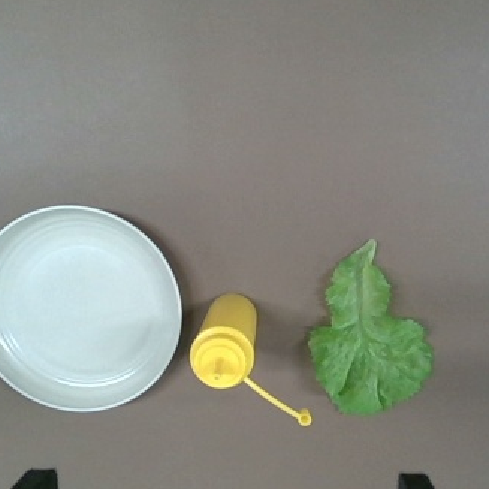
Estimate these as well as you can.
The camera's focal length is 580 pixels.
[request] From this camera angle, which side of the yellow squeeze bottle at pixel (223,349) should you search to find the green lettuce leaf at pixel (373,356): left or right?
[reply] Right
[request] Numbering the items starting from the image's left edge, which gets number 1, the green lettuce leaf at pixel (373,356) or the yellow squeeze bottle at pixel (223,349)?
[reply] The yellow squeeze bottle
